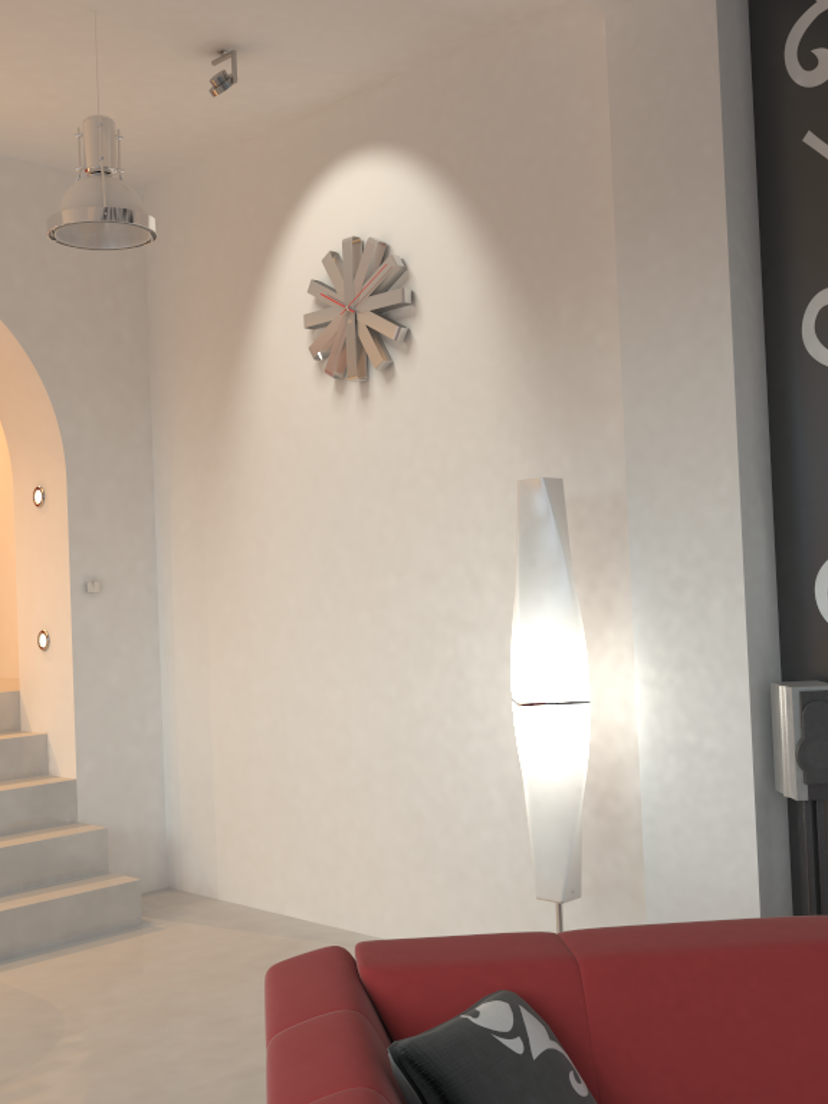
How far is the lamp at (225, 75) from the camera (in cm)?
484.0
